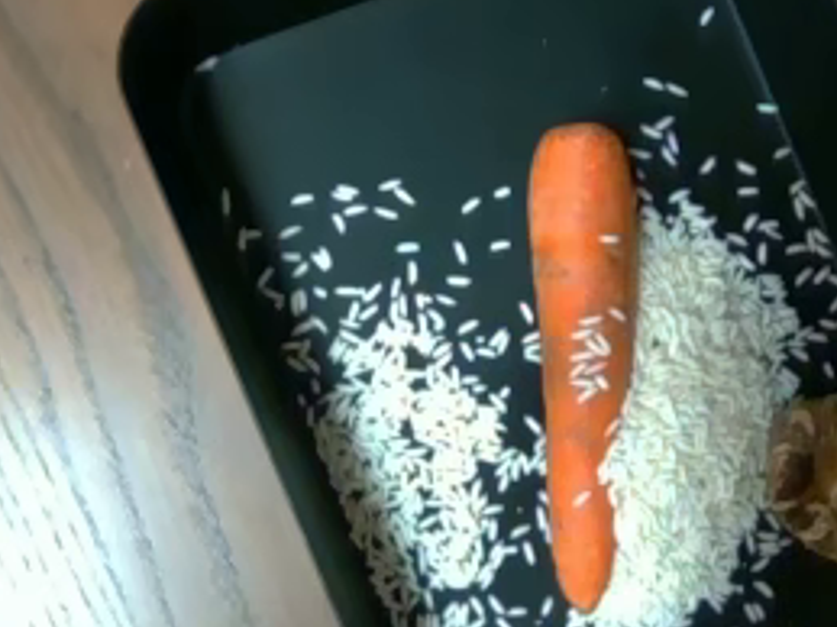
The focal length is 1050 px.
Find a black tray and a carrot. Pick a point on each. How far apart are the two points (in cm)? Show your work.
Black tray: at (363, 56), depth ≈ 30.9 cm
Carrot: at (586, 211), depth ≈ 29.0 cm
Gap across the image ≈ 7.9 cm
Depth gap = 30.9 - 29.0 = 1.9 cm
Straight-line distance = √(gap across the image² + depth gap²) = √(7.9² + 1.9²) = 8.1 cm
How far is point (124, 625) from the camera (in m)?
0.29
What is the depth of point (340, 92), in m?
0.31
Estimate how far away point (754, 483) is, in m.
0.31
